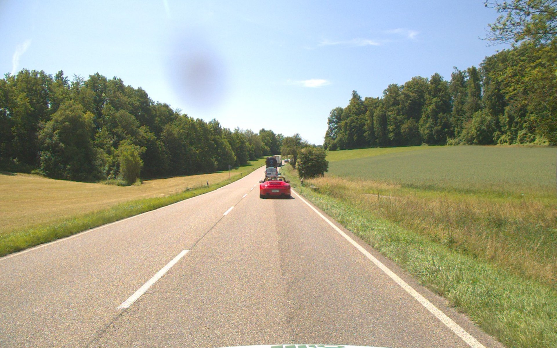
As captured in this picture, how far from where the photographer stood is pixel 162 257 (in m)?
8.83

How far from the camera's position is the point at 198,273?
24.1ft

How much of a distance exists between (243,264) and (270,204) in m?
15.1

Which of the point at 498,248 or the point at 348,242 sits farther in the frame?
the point at 498,248

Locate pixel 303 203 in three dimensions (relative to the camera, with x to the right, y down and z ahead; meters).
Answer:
(1.08, 1.59, 24.44)

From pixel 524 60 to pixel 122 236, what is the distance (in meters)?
23.4

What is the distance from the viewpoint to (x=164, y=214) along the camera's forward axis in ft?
62.5

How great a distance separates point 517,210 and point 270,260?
61.3 ft

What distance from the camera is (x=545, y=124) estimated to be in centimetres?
2197

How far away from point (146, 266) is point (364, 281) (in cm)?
374

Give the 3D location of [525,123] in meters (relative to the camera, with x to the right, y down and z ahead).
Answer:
(11.65, -2.20, 22.53)

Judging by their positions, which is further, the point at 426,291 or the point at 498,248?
the point at 498,248

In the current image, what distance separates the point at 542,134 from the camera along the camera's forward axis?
78.2 feet

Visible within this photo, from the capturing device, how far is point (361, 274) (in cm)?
725

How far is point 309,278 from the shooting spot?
6.90m

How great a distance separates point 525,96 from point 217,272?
20.1 m

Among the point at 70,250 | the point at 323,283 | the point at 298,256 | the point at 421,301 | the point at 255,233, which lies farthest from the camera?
the point at 255,233

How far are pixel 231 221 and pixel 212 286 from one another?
29.0 ft

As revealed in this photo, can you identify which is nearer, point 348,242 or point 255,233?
point 348,242

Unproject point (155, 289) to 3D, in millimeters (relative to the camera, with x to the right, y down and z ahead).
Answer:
(-1724, 1526, 6330)

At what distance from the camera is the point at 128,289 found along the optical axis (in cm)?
638

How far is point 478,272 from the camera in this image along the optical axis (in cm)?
717

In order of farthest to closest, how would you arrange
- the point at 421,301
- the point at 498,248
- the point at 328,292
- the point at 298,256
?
the point at 498,248 > the point at 298,256 > the point at 328,292 > the point at 421,301
